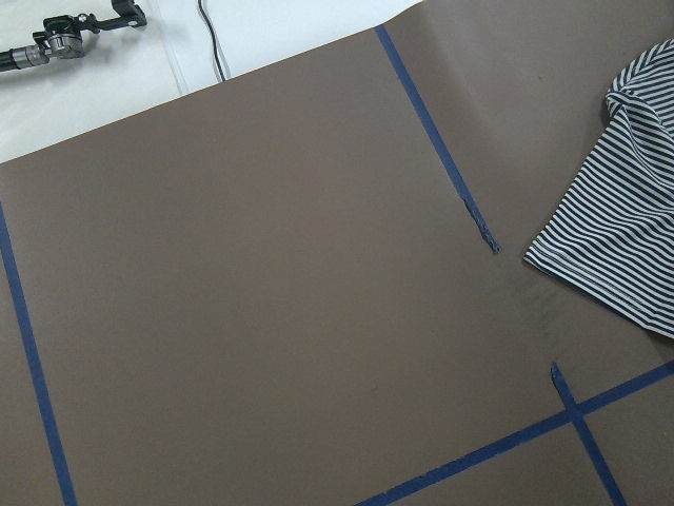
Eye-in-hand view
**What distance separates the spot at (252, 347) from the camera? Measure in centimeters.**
Roughly 41.6 centimeters.

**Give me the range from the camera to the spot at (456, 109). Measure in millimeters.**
I'd estimate 466 millimeters.

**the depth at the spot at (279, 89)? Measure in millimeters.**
474 millimeters or so.

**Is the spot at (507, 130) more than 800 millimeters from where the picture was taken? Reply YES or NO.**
NO

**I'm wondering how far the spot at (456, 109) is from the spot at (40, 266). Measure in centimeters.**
My estimate is 40.7 centimeters.

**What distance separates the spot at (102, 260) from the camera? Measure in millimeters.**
It's roughly 436 millimeters from the lens.

